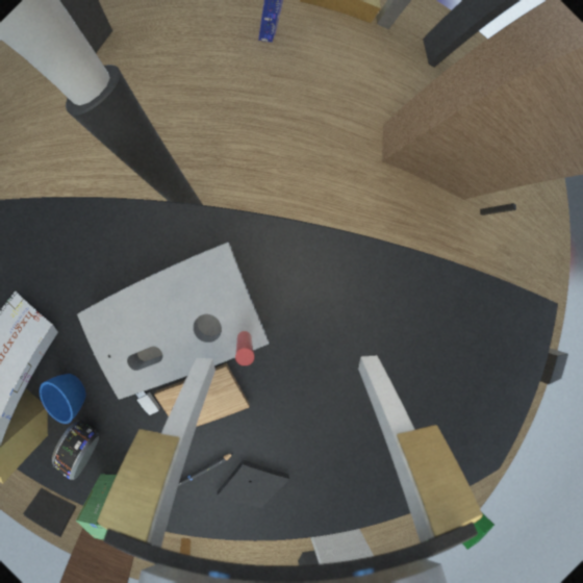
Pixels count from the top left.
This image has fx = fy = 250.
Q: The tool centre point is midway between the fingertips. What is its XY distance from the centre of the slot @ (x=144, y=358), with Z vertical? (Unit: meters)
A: 0.13
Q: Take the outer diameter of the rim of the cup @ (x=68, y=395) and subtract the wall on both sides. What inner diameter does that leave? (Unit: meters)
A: 0.05
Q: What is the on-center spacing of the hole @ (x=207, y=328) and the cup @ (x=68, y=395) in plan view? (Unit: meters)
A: 0.23
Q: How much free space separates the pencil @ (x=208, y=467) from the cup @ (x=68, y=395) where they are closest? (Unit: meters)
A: 0.17
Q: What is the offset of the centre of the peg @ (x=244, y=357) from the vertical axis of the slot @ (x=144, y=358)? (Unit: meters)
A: 0.10
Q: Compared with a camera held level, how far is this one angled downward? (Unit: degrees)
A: 78
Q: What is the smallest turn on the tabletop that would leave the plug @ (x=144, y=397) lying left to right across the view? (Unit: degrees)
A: 62
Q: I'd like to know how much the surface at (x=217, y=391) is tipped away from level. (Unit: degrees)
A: 0
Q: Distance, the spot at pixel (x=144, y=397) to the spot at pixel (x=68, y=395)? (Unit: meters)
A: 0.10
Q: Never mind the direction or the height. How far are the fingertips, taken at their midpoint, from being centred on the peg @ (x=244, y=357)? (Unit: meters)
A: 0.03
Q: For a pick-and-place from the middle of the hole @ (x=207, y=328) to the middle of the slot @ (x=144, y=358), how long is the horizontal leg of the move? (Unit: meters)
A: 0.07
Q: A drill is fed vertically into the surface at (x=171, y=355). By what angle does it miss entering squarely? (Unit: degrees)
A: 0
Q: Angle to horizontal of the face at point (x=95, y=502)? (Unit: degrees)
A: 90
